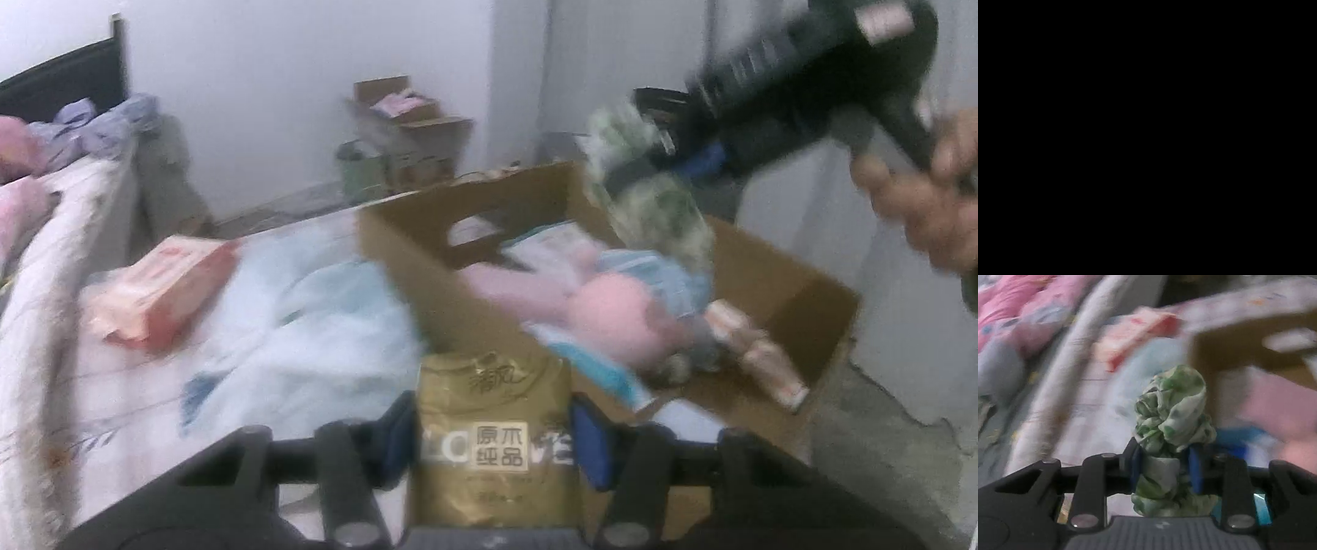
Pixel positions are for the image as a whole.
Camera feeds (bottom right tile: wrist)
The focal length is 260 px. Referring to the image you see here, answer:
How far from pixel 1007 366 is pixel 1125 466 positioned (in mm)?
740

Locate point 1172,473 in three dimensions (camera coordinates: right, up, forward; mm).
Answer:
(11, -28, 119)

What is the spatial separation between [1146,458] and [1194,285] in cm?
148.4

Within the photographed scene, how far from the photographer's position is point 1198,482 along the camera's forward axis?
3.66 inches

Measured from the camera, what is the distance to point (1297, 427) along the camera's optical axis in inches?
11.49

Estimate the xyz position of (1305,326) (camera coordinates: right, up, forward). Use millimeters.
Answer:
(220, 116, 309)

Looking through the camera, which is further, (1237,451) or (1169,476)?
(1237,451)

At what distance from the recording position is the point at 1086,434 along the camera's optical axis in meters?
0.551

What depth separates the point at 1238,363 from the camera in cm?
39.8

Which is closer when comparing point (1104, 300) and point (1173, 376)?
point (1173, 376)

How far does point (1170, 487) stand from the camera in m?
0.120

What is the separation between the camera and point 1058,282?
40.79 inches

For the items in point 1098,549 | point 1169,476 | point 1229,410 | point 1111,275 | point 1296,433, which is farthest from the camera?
point 1111,275

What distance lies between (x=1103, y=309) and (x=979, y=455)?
1.931 feet

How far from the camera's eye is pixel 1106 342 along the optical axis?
0.618 m

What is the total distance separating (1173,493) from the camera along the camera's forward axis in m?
0.123

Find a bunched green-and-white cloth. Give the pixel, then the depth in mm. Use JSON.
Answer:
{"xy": [1173, 407], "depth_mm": 122}

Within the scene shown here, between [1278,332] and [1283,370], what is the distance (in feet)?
0.239
